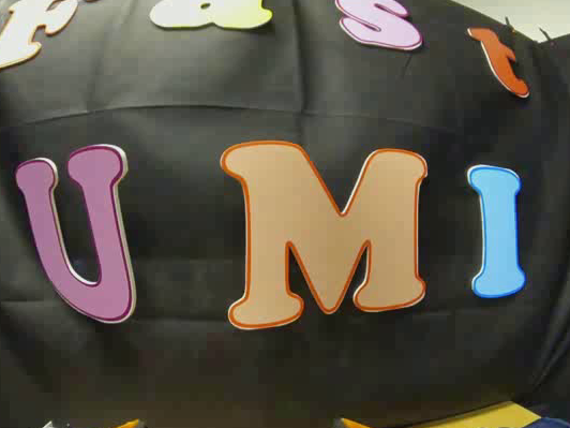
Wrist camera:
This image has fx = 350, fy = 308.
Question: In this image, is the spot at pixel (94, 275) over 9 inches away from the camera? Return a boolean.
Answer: True

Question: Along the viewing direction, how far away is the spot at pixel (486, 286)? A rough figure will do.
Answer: Approx. 60 centimetres.

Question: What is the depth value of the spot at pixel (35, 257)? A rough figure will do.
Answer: Approx. 49 centimetres.

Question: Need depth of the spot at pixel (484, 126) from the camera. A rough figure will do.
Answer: Approx. 62 centimetres.

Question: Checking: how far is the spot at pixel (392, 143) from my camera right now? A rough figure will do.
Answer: Approx. 56 centimetres.

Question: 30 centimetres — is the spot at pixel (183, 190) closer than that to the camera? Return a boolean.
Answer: False

